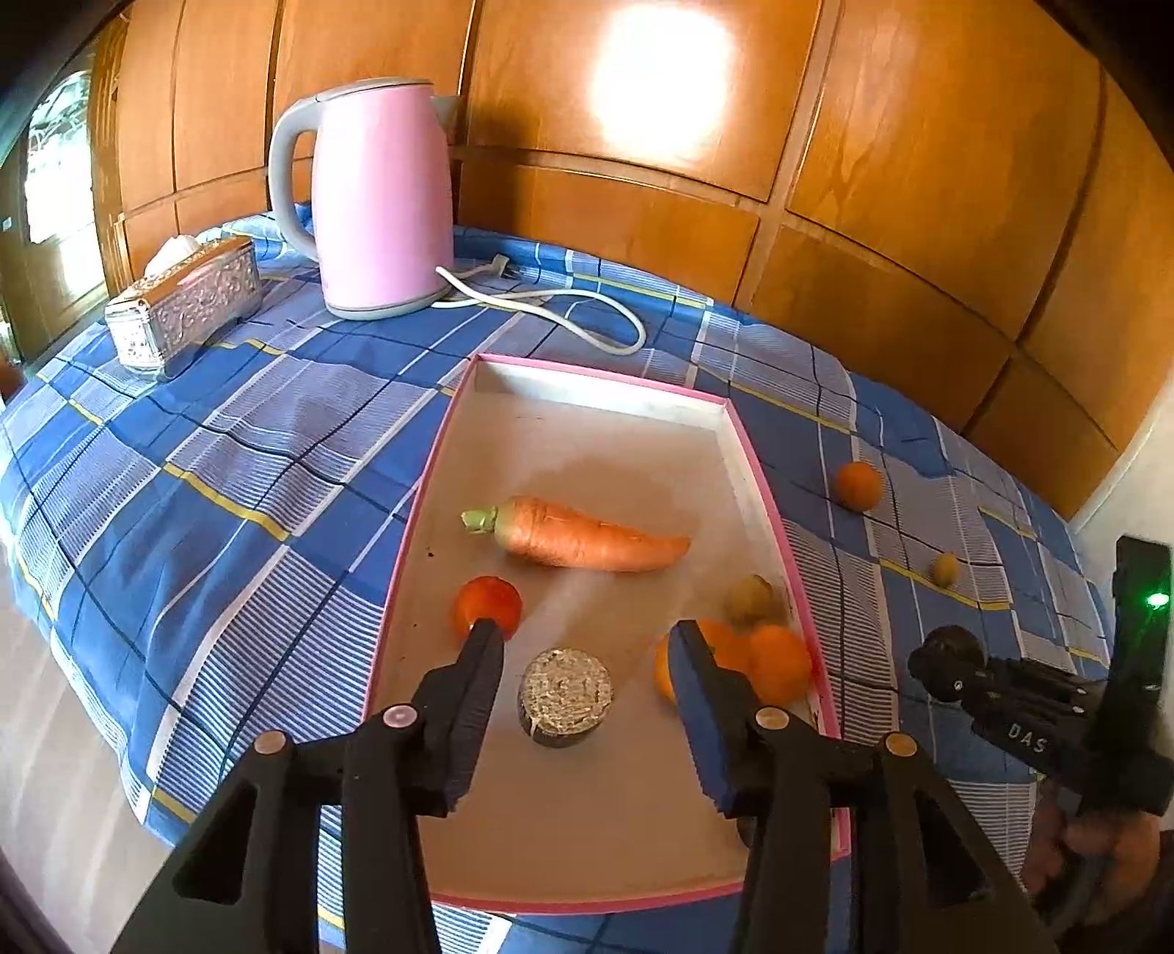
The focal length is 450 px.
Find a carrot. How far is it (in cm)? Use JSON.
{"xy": [532, 528], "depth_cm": 20.2}
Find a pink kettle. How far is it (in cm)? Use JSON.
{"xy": [381, 187], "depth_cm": 29.2}
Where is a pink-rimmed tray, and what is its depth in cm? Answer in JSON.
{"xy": [605, 823], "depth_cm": 14.6}
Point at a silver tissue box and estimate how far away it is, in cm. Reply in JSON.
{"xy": [230, 279], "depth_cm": 32.7}
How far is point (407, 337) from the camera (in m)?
0.358
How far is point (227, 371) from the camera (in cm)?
30.4
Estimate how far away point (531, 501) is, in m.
0.208
